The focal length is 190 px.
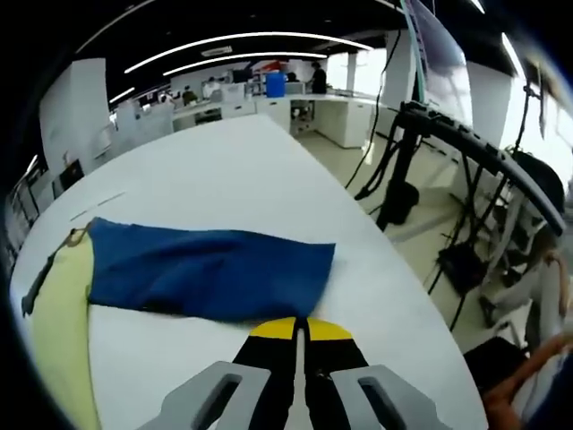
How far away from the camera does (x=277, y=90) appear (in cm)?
187.9

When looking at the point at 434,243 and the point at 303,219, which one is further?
the point at 434,243

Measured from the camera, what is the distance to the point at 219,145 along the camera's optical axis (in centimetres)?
46.9

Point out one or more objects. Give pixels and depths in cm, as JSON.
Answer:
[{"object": "blue sleeve", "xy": [210, 267], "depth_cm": 16.8}, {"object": "desk", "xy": [233, 170], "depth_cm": 33.8}]

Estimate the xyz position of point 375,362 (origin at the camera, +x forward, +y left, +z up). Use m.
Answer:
(0.111, -0.061, -0.101)

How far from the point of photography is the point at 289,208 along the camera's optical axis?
0.816ft

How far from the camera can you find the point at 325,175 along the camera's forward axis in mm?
317

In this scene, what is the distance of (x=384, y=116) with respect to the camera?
296.8 cm

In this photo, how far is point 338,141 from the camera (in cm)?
266.5

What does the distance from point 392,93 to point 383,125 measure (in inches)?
30.40

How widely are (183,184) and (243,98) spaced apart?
2.020 meters

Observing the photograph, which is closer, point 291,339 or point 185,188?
point 291,339

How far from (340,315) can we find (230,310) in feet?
0.298

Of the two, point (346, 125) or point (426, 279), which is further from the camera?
point (346, 125)

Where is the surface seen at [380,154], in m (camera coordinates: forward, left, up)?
(2.589, -1.305, 1.189)

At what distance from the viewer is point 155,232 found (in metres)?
0.211

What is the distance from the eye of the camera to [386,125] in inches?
120.31

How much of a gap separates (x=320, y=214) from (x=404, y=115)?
0.958ft
